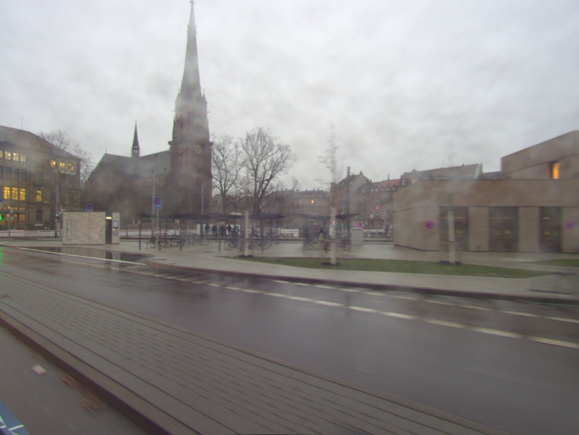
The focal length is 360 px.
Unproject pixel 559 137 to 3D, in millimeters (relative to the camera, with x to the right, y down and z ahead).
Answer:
(17822, -5171, 24765)

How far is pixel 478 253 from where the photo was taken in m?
23.2

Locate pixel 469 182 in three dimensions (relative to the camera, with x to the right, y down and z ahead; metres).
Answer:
(11.53, -2.15, 23.75)

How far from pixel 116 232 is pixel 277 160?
44.2m

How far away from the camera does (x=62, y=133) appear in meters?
72.6

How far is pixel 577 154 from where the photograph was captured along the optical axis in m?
23.3

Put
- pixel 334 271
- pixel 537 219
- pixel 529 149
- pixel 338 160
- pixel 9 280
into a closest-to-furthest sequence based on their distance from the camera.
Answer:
pixel 9 280 → pixel 334 271 → pixel 338 160 → pixel 537 219 → pixel 529 149

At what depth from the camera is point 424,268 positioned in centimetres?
1588

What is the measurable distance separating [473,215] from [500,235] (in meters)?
2.23

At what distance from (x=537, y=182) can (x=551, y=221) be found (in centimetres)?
256

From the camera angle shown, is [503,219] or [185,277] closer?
[185,277]

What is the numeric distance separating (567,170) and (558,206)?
255 centimetres

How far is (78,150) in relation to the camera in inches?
2888

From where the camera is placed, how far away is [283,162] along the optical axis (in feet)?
229

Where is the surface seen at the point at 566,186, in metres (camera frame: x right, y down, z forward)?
(17.16, -1.90, 23.27)

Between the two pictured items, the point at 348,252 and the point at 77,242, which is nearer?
the point at 348,252

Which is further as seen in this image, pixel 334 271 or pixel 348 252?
pixel 348 252

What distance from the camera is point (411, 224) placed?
26.8 m

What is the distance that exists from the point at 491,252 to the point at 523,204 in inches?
139

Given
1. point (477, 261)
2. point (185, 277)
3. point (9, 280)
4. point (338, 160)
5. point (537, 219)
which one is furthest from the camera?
point (537, 219)

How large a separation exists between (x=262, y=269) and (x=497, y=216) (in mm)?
18243

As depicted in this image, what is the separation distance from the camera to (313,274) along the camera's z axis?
452 inches

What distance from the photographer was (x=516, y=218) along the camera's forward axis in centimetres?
2373
